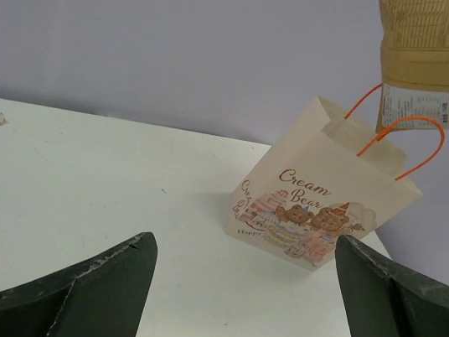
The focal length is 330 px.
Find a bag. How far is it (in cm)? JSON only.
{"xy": [324, 184], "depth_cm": 50.3}
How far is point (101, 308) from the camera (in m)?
0.10
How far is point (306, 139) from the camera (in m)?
0.47
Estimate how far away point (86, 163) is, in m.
0.54
